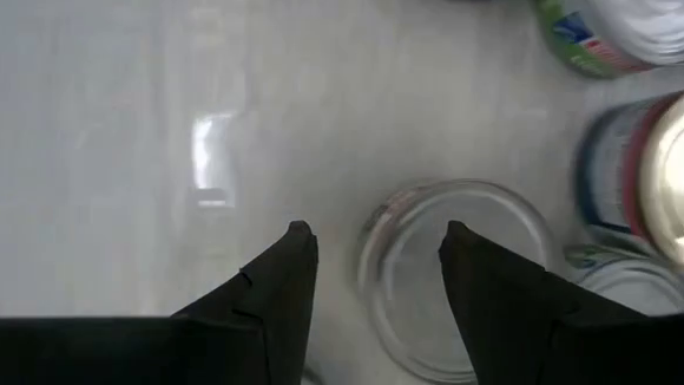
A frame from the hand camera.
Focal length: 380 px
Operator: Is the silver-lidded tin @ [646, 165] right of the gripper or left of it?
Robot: right
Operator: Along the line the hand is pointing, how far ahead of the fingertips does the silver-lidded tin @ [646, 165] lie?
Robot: 5.3 centimetres
